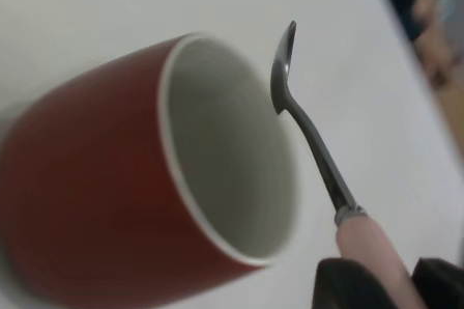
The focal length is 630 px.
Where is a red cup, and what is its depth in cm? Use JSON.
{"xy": [145, 175], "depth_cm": 18.7}
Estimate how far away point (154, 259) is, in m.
0.202
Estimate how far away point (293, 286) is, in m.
0.392
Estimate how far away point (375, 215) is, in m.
0.520
